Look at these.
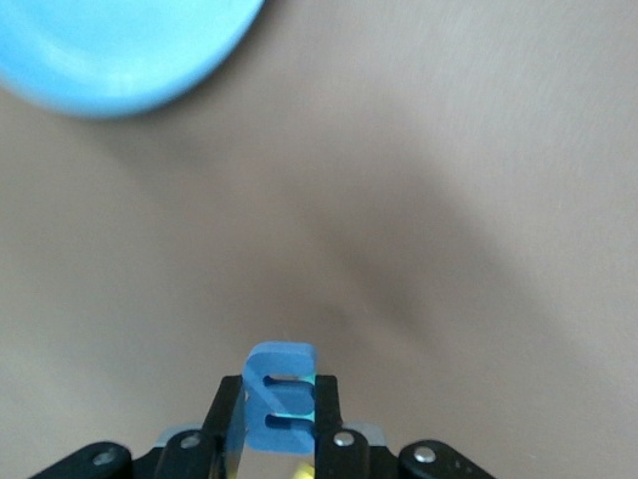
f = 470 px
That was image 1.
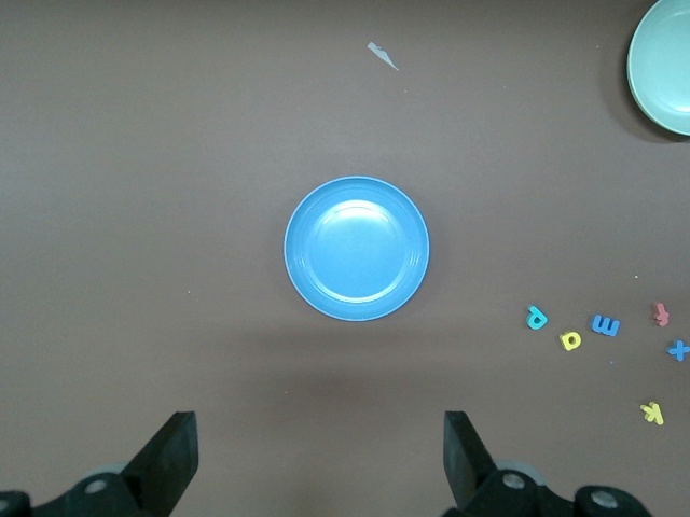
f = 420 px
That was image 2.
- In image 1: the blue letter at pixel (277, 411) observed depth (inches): 6.0
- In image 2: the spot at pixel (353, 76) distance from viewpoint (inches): 22.6
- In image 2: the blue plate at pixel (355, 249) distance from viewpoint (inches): 23.0
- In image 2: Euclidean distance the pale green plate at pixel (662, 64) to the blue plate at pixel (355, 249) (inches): 19.0
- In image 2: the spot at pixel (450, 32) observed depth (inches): 22.4
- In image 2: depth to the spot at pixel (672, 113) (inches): 22.2
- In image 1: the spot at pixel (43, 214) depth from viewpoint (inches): 10.8
